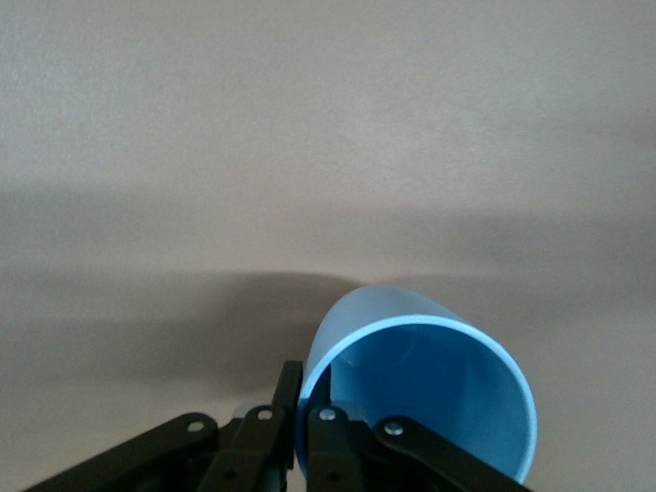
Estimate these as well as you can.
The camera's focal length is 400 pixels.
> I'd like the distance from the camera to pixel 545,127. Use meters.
Close to 0.232 m.
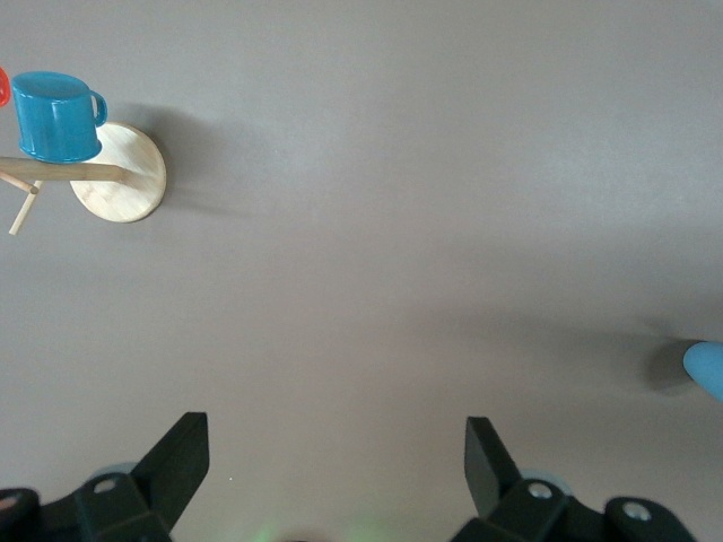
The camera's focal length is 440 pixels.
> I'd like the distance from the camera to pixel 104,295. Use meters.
Close to 0.626 m.
